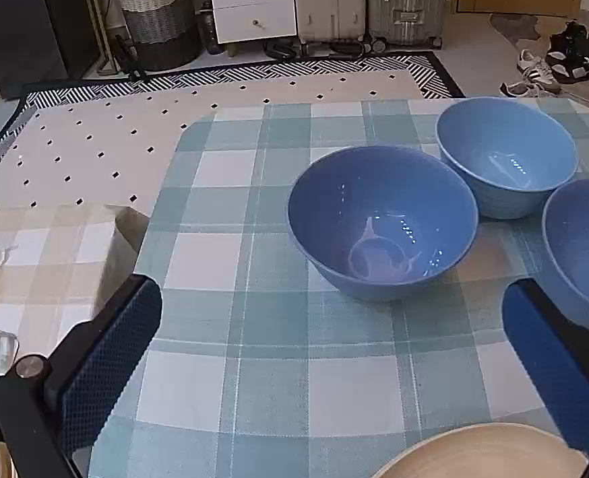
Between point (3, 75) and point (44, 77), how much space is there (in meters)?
0.33

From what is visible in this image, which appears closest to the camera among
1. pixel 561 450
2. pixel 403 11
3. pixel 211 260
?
pixel 561 450

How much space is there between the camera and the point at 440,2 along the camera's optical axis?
70.63 inches

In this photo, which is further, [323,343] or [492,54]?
[492,54]

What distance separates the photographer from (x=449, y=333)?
44.7cm

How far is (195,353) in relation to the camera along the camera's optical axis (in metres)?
0.46

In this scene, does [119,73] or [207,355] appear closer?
[207,355]

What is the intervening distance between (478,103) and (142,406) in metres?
0.61

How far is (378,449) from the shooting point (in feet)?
1.22

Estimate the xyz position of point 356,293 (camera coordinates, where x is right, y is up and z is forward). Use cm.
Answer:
(6.4, -5.8, 43.1)

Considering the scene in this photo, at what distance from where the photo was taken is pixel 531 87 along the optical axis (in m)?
1.70

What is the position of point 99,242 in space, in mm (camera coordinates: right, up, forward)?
(-370, -21, 727)

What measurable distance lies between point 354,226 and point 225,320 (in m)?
0.20

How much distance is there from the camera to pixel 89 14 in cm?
201.3

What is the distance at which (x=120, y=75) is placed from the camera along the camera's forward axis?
83.30 inches

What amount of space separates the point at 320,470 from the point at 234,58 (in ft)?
7.16

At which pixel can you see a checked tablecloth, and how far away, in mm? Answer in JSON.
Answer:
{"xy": [241, 384], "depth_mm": 434}

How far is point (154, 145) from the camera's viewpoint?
5.460ft
